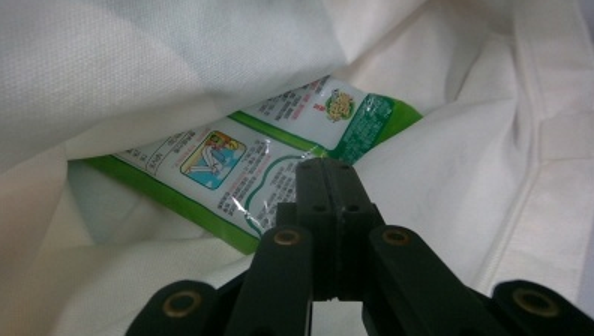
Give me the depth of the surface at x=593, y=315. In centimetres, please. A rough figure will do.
18 cm.

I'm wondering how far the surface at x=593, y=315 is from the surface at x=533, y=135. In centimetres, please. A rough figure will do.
10 cm.

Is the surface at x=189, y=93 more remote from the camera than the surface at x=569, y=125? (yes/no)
No.

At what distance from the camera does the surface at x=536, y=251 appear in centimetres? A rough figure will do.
16 cm.

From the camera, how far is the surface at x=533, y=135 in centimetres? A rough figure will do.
18 cm.

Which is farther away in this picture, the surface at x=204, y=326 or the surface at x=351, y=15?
The surface at x=351, y=15.

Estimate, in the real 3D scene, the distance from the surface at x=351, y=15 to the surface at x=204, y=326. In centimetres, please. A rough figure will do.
17 cm.

